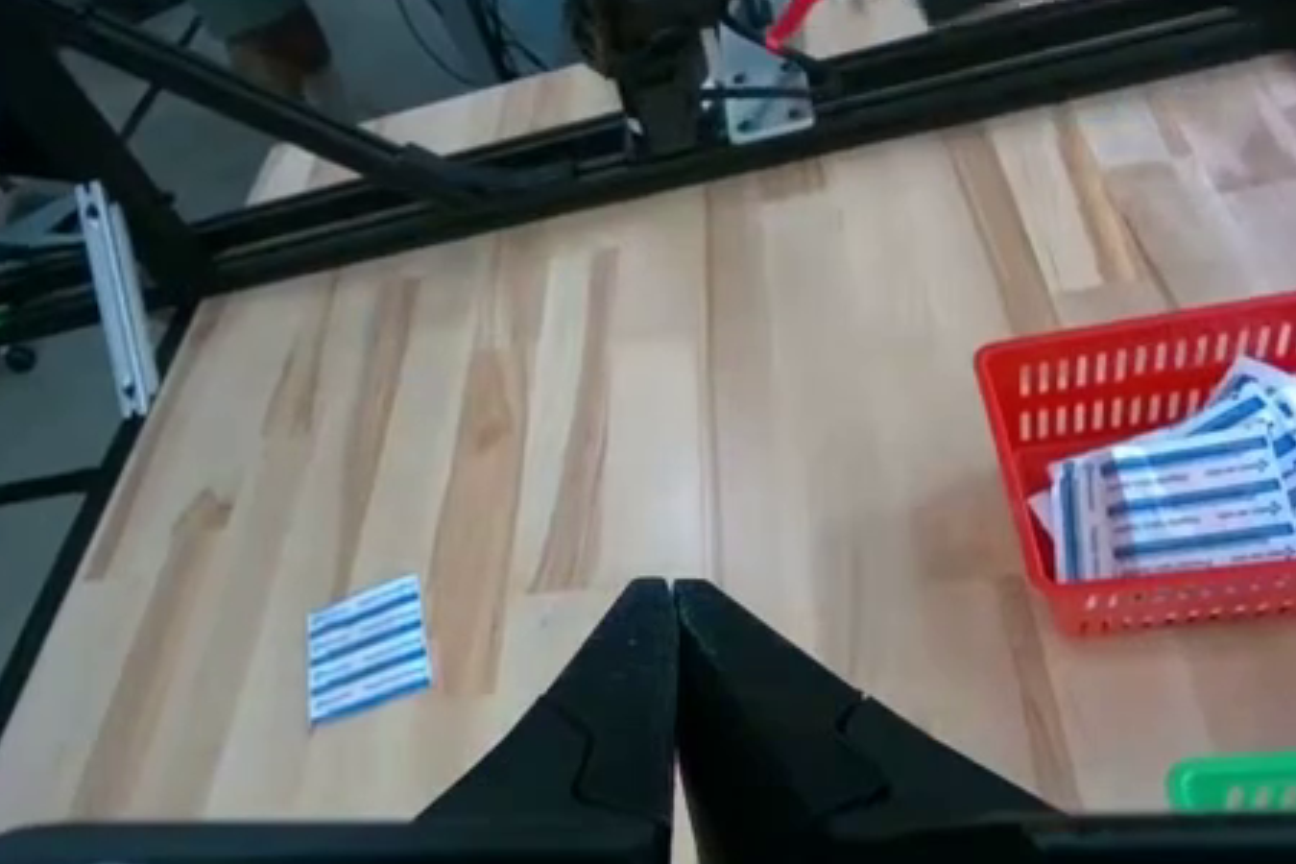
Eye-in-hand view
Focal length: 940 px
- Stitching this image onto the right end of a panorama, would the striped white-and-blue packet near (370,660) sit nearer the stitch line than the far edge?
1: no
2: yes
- 2
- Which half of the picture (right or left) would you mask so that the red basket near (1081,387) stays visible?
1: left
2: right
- 1
